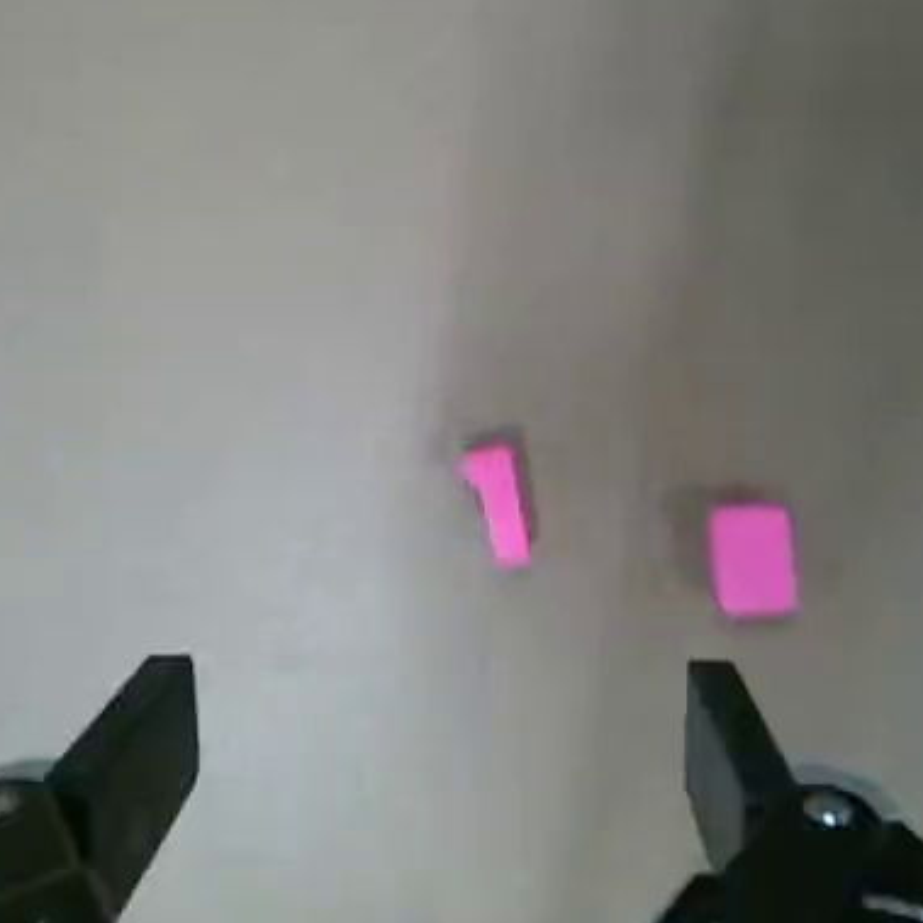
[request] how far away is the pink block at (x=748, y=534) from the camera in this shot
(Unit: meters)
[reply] approx. 0.290 meters
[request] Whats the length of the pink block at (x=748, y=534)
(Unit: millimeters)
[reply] approx. 35 millimeters
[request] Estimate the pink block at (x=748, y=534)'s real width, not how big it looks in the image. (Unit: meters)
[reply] approx. 0.025 meters
